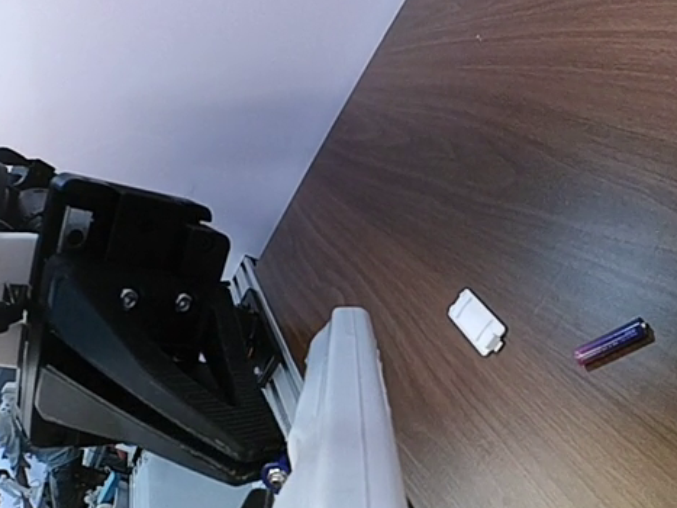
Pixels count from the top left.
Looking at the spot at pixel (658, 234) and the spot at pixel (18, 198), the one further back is the spot at pixel (658, 234).
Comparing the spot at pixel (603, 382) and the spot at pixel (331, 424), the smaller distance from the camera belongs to the spot at pixel (331, 424).
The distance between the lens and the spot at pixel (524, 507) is 23.8 centimetres.
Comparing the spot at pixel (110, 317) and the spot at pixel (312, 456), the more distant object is the spot at pixel (110, 317).
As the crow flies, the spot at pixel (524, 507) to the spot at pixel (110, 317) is 23.7 centimetres.
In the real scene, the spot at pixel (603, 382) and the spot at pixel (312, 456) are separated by 21.8 centimetres, point to point.
